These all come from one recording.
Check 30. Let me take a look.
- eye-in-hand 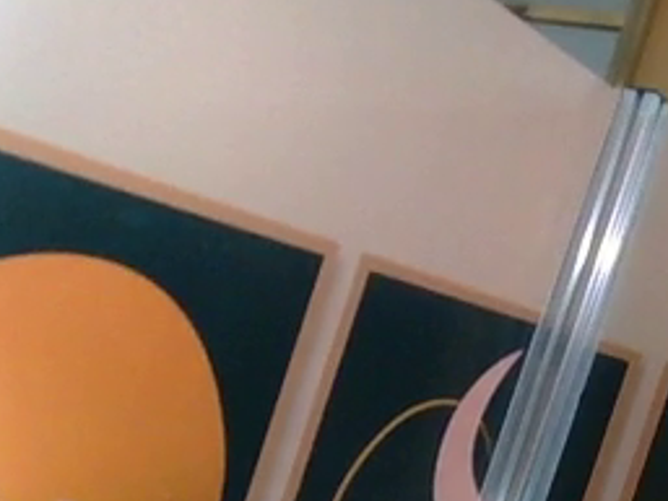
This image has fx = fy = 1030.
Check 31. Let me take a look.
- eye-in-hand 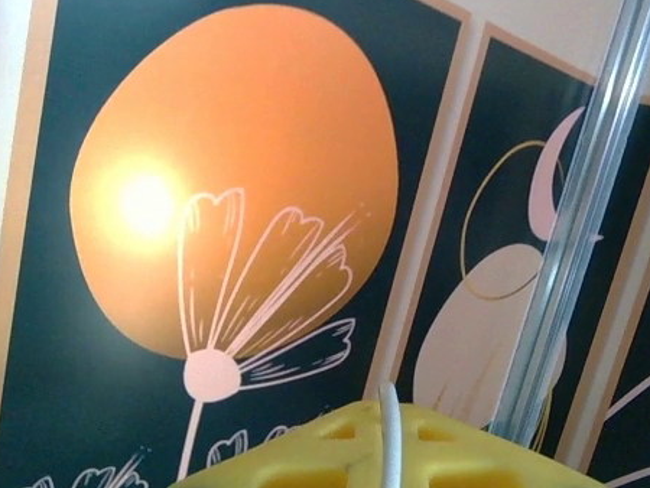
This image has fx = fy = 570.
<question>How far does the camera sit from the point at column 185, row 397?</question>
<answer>43.0 centimeters</answer>
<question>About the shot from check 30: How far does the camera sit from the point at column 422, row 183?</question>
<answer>72.7 centimeters</answer>
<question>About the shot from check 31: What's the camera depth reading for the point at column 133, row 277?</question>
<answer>37.5 centimeters</answer>
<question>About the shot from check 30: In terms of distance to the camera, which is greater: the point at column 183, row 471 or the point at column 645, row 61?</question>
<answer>The point at column 645, row 61</answer>
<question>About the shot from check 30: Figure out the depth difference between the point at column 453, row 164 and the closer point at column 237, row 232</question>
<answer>11.2 centimeters</answer>
